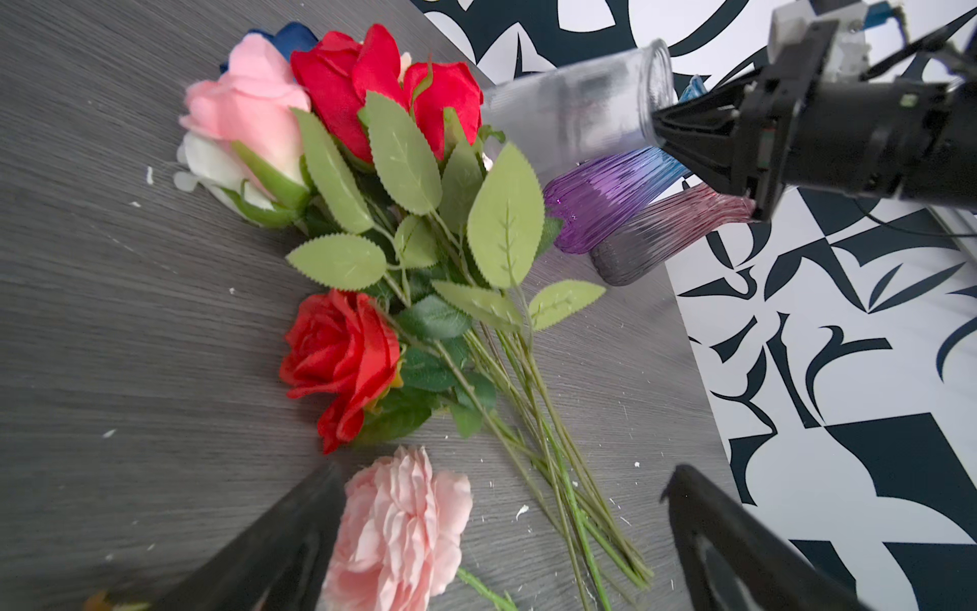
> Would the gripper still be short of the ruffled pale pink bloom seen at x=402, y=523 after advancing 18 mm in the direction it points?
Yep.
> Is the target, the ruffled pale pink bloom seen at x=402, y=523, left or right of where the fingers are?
Left.
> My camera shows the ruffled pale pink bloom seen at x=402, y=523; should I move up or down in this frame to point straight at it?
Down.
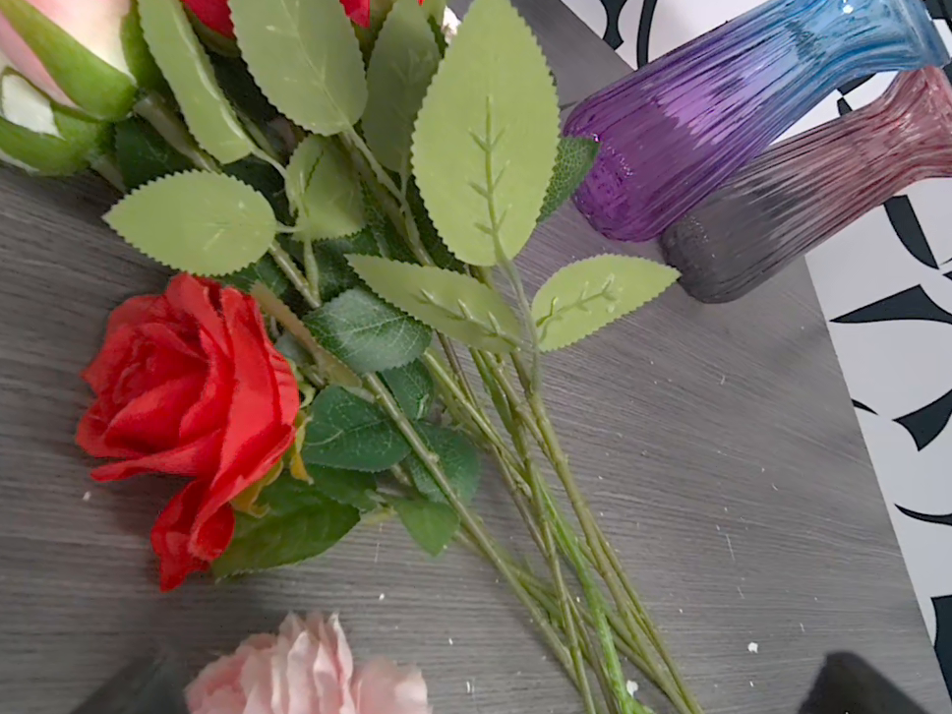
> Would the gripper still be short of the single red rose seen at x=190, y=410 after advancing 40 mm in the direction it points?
Yep.
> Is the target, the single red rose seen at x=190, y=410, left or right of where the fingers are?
Left.
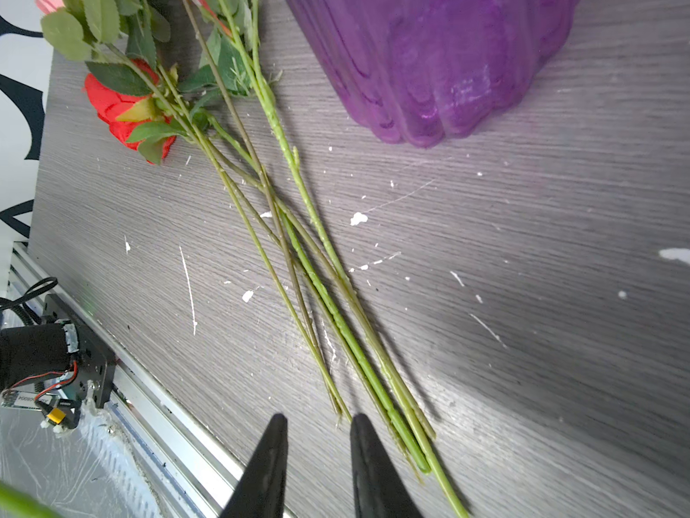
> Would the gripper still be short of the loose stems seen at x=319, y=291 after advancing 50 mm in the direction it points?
Yep.
